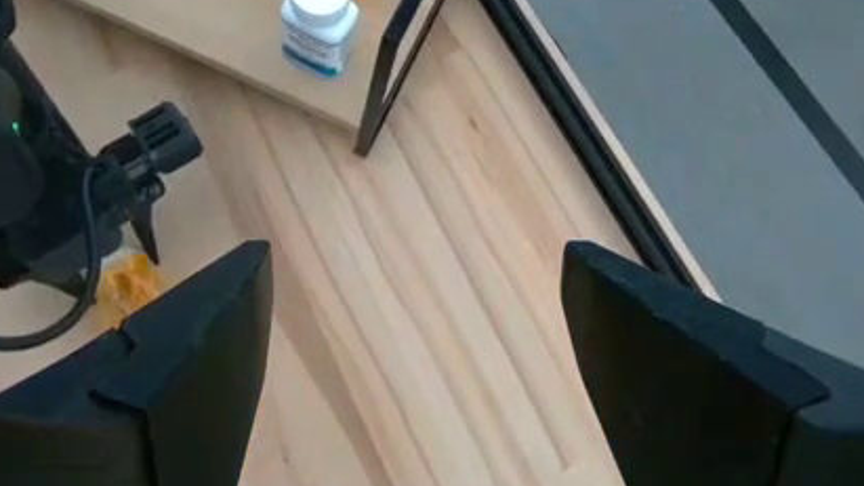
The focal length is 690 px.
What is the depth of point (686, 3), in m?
1.692
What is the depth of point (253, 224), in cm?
52.0
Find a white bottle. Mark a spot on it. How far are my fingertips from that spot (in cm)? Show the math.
Where the fingertips would meet: pixel (425, 264), depth ≈ 10.9 cm
White bottle: pixel (320, 15), depth ≈ 44.6 cm
Forward = object depth − fingertip depth = 44.6 − 10.9 = 33.7 cm
Right of the fingertips ≈ -3.6 cm
Down from the fingertips ≈ -10.4 cm
Total distance = √(forward² + right² + down²) = √(33.7² + (-3.6)² + (-10.4)²) = 35.5 cm
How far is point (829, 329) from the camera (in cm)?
141.5
